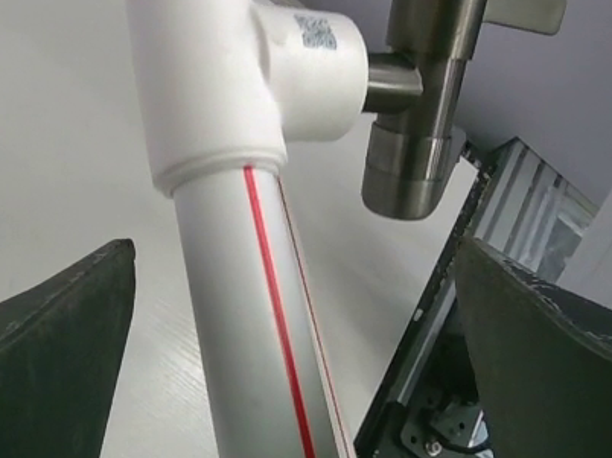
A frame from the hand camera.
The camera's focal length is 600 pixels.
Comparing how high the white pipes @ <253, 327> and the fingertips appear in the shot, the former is lower.
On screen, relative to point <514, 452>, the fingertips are higher.
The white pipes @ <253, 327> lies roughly 29 mm from the fingertips.
